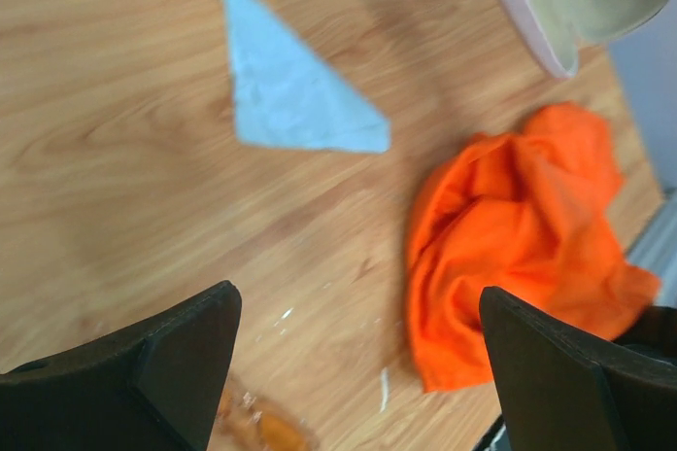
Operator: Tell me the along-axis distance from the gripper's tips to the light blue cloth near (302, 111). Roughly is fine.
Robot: around 20cm
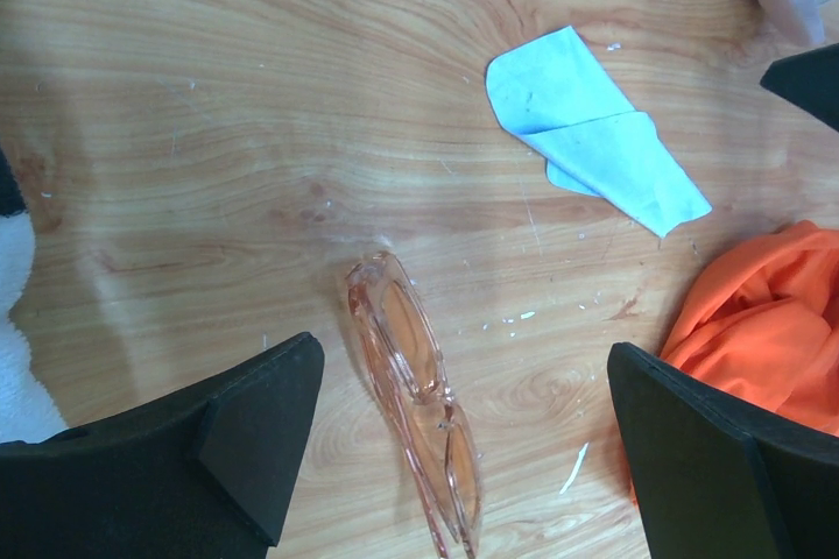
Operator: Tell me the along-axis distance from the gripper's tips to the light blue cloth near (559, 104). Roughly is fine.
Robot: around 15cm
